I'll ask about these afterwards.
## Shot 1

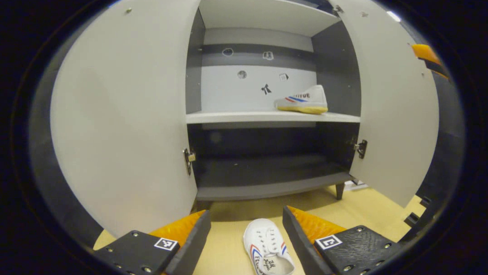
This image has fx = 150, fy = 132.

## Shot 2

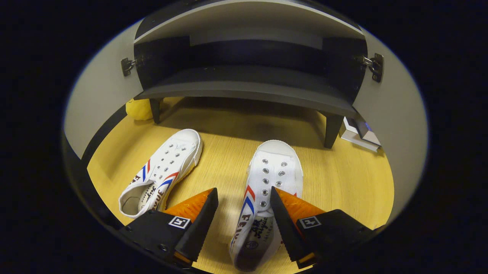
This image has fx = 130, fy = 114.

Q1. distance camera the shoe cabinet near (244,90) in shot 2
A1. 170 mm

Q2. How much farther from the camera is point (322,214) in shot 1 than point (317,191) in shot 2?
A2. 168 mm

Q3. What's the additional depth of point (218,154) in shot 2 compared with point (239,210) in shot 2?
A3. 72 mm

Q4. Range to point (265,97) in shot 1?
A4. 556 mm

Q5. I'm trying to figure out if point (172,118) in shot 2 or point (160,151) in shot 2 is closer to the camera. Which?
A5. point (160,151) in shot 2

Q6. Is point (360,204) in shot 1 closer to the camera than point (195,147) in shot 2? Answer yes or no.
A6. no

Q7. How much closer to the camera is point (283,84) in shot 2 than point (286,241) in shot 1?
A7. 63 mm

